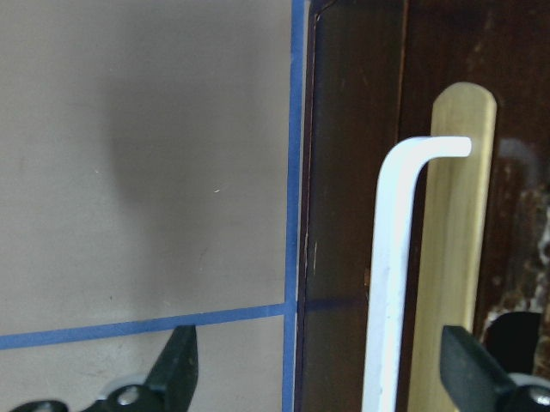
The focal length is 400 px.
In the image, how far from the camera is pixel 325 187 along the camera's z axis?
278 millimetres

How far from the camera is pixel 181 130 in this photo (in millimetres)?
280

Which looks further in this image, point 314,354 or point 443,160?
point 314,354

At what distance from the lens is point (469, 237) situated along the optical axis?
0.151 metres

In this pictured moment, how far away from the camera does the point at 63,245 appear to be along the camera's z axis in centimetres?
26.9

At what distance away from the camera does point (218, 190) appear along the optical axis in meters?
0.297

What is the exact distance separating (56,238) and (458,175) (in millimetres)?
248

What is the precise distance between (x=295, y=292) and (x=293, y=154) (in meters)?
0.114

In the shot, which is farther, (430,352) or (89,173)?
(89,173)

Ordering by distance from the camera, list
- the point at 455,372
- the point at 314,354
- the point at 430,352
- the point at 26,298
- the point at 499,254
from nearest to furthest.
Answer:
the point at 455,372
the point at 499,254
the point at 430,352
the point at 26,298
the point at 314,354

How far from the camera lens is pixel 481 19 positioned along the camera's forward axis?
0.148 m

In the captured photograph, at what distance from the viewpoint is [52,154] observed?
0.257m

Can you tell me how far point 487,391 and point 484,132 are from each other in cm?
8.7

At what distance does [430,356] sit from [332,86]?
0.555 feet

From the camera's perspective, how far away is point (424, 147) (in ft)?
0.472

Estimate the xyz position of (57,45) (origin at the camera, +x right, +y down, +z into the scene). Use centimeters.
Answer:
(-13.8, -9.8, 24.6)

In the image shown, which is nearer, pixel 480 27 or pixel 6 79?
pixel 480 27

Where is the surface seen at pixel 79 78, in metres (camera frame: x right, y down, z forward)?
(-0.128, -0.080, 0.253)

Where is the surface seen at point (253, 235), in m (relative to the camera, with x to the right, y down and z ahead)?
(-0.023, 0.024, 0.314)

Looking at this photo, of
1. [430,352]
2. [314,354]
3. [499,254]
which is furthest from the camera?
[314,354]

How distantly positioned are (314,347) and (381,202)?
19.4 centimetres

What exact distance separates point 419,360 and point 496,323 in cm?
4.8

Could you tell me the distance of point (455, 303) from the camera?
0.525 ft
